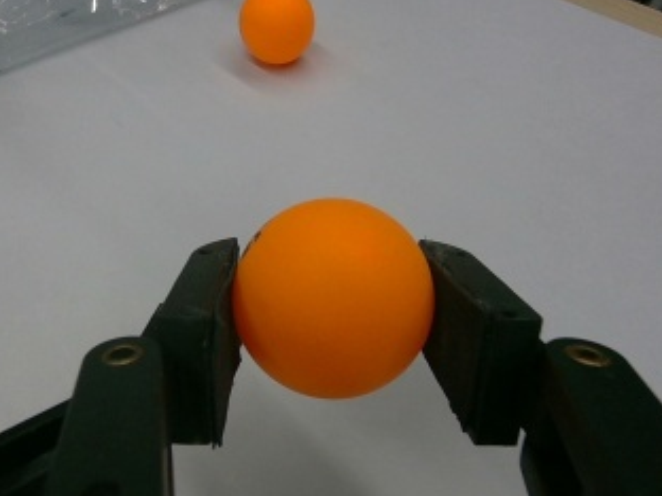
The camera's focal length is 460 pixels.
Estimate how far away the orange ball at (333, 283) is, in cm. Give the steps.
Actual size ≈ 3.4 cm
Opposite edges: (333, 200), (333, 397)
Apparent size = 397 - 200 = 197 px
Depth = focal length × actual size / apparent size = 460 × 3.4 / 197 = 7.9 cm
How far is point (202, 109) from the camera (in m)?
0.23
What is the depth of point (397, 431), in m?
0.14
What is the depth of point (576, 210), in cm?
20.3
